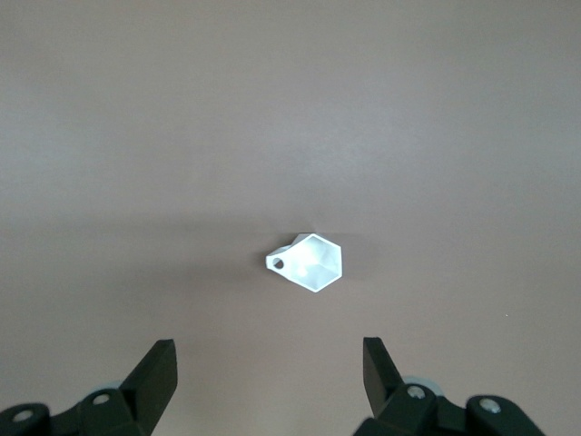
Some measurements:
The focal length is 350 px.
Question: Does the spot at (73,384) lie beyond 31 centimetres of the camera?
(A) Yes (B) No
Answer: A

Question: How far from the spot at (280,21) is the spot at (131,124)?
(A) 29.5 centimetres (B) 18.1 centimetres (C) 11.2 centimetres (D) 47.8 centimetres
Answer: A

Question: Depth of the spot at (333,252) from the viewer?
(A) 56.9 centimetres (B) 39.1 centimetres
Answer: A

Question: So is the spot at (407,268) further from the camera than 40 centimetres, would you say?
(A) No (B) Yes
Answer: B

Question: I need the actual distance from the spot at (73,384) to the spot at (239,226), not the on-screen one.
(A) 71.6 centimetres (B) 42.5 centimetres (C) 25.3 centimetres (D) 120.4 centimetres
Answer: B

